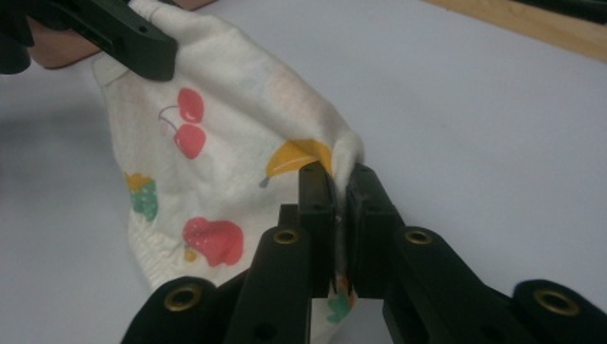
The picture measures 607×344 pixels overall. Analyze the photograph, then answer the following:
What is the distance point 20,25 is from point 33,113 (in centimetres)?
22.3

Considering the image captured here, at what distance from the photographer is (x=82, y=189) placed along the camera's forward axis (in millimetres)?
236

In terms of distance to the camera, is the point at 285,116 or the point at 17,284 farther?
the point at 17,284

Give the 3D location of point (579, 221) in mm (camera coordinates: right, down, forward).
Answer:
(160, 29, 179)

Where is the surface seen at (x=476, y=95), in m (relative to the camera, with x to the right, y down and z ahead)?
(0.141, -0.062, 0.252)

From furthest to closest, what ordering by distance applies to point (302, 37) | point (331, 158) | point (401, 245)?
point (302, 37)
point (331, 158)
point (401, 245)

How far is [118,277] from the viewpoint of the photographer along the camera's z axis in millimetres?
190

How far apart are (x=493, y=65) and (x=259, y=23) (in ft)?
0.82

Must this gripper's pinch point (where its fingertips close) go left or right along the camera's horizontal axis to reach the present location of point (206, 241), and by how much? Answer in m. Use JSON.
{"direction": "left", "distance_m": 0.047}

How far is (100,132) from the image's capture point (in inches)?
10.82

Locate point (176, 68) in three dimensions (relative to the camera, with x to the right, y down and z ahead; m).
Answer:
(-0.048, -0.039, 0.118)

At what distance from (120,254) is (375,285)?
0.18 metres

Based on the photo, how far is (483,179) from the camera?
0.666 ft

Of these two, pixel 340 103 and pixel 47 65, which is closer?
pixel 340 103

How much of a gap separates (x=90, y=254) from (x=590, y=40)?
1.564ft

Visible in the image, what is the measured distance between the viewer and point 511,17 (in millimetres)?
350

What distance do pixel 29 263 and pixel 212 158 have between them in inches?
7.33

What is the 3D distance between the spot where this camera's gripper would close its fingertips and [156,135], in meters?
0.08

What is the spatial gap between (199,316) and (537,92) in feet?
0.97

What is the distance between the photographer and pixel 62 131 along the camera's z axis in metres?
0.28

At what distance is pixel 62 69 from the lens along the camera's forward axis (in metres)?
0.35

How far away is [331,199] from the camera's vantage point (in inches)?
3.10

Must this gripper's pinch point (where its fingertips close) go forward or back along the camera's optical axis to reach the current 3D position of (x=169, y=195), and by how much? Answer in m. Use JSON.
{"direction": "forward", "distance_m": 0.027}

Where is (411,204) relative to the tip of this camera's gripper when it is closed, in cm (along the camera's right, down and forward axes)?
(6.0, 1.4, 8.6)

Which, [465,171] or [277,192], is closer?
[277,192]

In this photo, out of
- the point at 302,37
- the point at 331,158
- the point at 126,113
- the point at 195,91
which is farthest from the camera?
the point at 302,37

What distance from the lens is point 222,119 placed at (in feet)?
0.35
